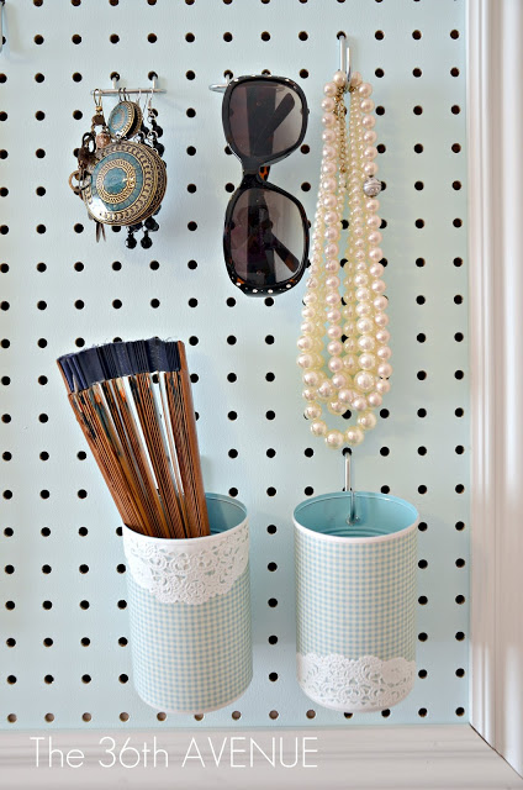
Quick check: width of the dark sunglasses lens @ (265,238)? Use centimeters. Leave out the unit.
6.2
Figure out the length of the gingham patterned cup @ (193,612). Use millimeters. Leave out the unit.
136
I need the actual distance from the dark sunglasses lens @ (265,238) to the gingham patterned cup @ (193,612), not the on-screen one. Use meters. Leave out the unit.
0.237
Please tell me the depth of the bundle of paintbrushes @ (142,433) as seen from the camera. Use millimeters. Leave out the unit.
511
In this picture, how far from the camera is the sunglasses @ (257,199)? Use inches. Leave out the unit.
20.4
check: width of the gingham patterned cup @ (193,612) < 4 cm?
no
